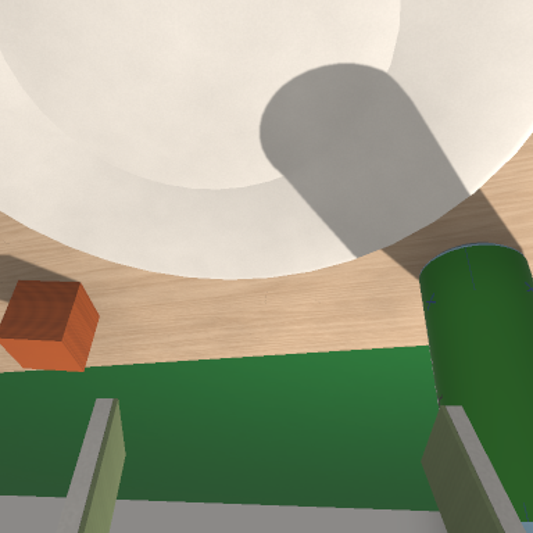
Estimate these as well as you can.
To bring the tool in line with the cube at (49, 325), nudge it left.
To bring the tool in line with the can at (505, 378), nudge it right.
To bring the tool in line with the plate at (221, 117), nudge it left.
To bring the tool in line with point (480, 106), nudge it right.
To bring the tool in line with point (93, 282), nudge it left.
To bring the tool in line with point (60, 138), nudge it left.
